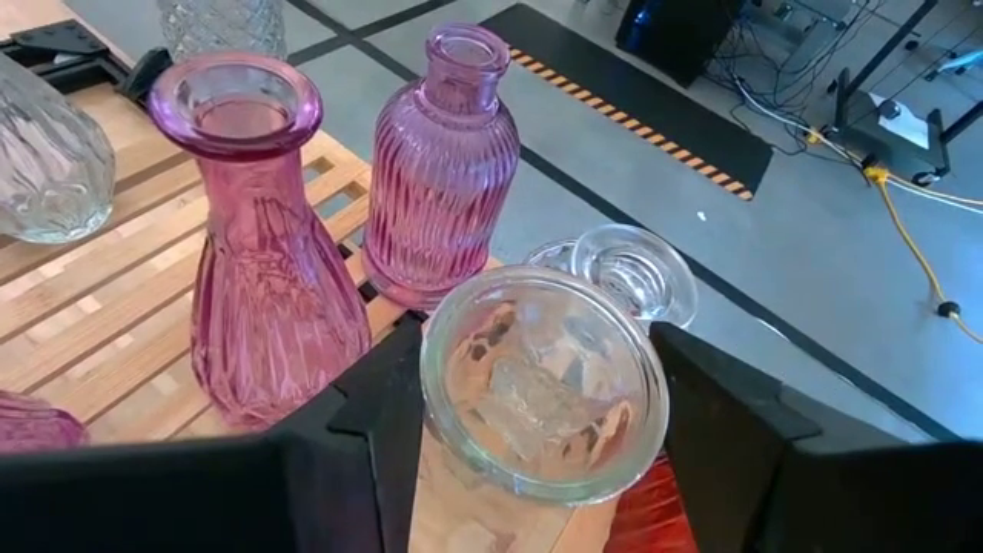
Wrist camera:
- If the mottled pink-purple vase near (39, 429) is struck on the side facing toward the pink vase near (446, 162), which way does it get knocked from the camera's view, right or left?
- left
- Would the mottled pink-purple vase near (39, 429) need a longer hook than the small vase near (209, 25) to pull it in to the camera?
- no
- Suppose a toy car drives from the small vase near (209, 25) straight to the photo's right side. Does it have to cross the middle of the photo?
- yes
- To carry something from the pink vase near (446, 162) over to the mottled pink-purple vase near (39, 429), which direction in the camera image does the arm travel, left or right?
- left
- Moving straight at a fixed speed, which of the mottled pink-purple vase near (39, 429) or the small vase near (209, 25) would take the camera fewer seconds to touch?
- the mottled pink-purple vase
- If the gripper's lateral error is its position minus the small vase near (209, 25)'s, with leftward positive in the camera view, is that error positive or negative?
- negative
